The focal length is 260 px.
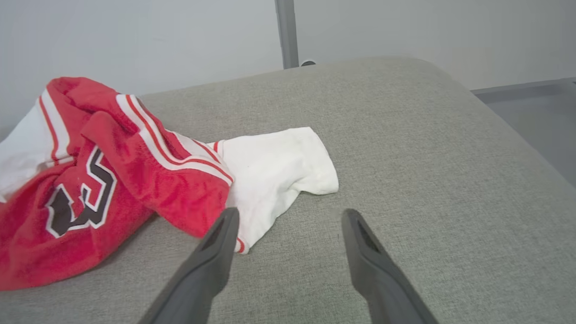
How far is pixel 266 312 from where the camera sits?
17.4cm

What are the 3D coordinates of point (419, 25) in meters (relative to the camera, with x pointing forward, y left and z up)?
(0.623, -0.309, 0.321)

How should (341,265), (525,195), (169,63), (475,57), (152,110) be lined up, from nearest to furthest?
(341,265)
(525,195)
(152,110)
(169,63)
(475,57)

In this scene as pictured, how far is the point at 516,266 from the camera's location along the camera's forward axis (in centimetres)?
18.0

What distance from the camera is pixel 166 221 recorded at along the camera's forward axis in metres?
0.224

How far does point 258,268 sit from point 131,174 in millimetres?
118

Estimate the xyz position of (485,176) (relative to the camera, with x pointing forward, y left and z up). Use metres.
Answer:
(0.236, -0.179, -0.013)

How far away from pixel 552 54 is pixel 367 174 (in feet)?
2.989

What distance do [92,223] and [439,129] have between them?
13.03 inches

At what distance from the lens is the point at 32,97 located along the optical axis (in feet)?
1.794

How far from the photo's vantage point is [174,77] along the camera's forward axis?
583 mm

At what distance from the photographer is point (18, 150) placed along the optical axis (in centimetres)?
22.3

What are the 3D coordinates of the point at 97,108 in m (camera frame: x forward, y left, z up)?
(0.230, 0.168, 0.047)

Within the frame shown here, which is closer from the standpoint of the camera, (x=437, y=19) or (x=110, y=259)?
(x=110, y=259)

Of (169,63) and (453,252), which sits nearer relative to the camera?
(453,252)

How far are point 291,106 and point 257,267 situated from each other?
0.664ft

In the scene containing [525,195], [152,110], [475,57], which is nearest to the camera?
[525,195]

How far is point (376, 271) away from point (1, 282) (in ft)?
0.916

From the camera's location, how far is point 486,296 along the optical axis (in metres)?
0.170

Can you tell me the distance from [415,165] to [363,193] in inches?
2.47

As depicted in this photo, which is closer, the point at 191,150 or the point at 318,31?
the point at 191,150

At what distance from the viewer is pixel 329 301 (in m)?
0.175

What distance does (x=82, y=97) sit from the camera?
0.773 feet
